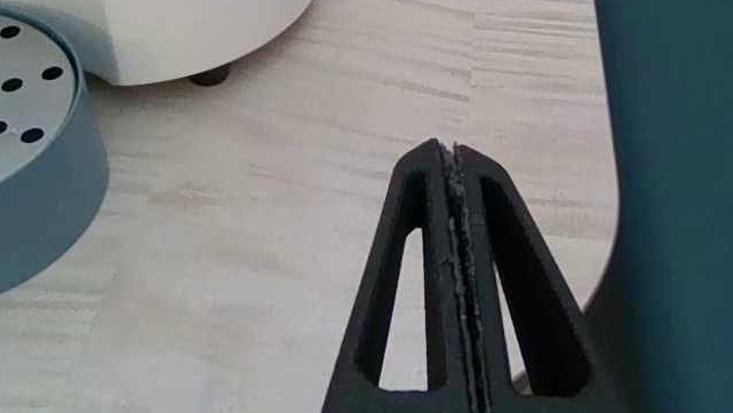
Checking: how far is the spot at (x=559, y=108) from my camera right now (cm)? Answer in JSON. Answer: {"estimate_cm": 35.8}
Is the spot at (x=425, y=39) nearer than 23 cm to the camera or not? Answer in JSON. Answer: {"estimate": false}
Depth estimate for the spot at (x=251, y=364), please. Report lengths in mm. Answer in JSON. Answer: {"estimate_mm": 260}
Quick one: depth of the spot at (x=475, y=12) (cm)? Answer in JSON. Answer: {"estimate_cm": 40.8}
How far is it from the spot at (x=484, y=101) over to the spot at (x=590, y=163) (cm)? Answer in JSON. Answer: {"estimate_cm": 6.0}
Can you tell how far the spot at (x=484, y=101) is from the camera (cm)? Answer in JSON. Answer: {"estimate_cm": 35.9}
